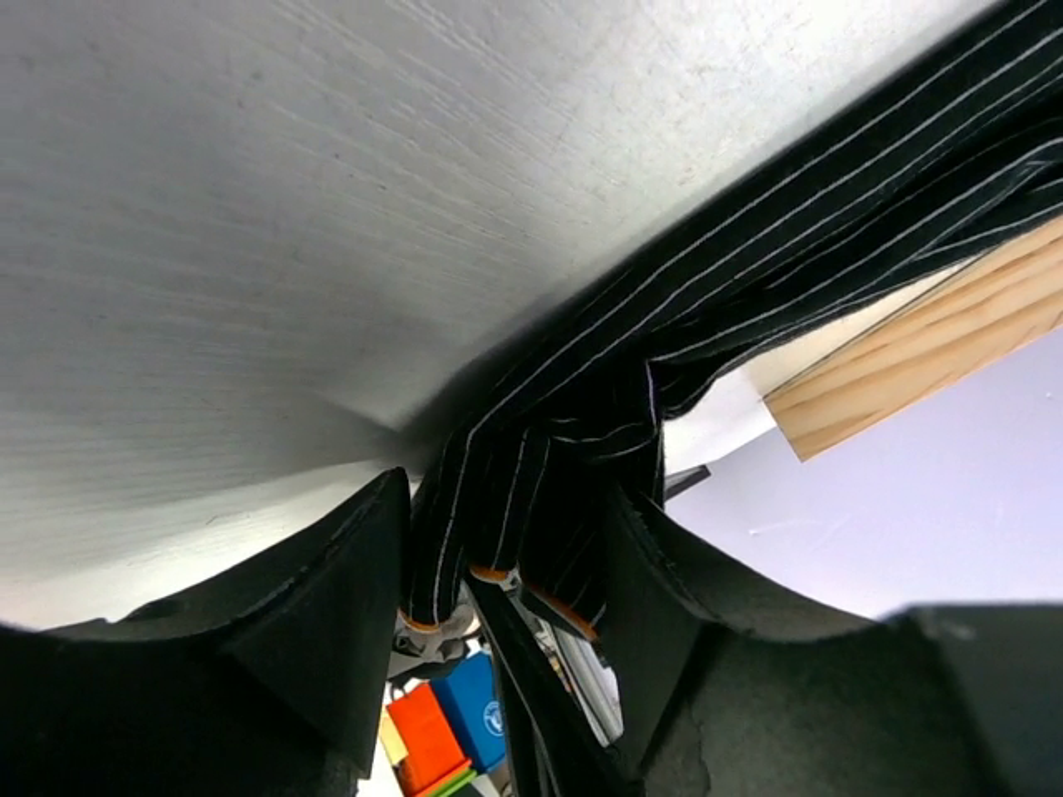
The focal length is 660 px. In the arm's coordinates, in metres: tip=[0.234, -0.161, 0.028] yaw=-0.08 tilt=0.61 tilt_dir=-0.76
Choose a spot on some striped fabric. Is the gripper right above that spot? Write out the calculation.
Striped fabric: at (942, 165)
Where the gripper would land: (470, 412)
Gap right in the image ~ 0.089 m
Gap up in the image ~ 0.052 m
Image right, in the arm's axes = (cos(yaw), sin(yaw)) = (cos(-0.08), sin(-0.08)) = (0.997, -0.080)
Image up, in the arm's axes = (-sin(yaw), cos(yaw)) = (0.080, 0.997)
Move = gap right * image right + gap up * image up = 0.089 * (0.997, -0.080) + 0.052 * (0.080, 0.997) = (0.093, 0.045) m
Target = tip + move = (0.234, -0.161) + (0.093, 0.045) = (0.327, -0.116) m
Length of the move = sqrt(0.093**2 + 0.045**2) = 0.103 m
Lined up (within 0.02 m)? 0.103 >= 0.02, so no
